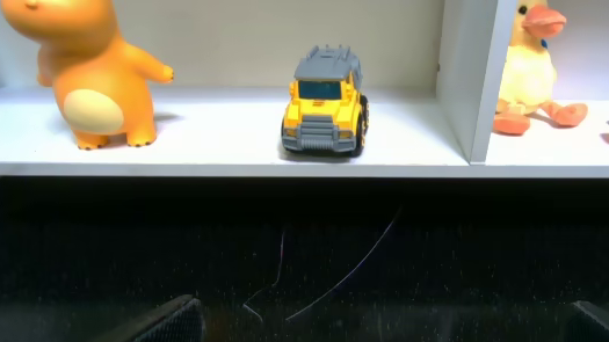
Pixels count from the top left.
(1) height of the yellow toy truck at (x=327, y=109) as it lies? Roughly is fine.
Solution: 7 centimetres
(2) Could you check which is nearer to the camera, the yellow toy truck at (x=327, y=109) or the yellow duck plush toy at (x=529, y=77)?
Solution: the yellow toy truck
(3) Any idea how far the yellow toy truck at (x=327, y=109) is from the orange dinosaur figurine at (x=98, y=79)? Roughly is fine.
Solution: 17 centimetres
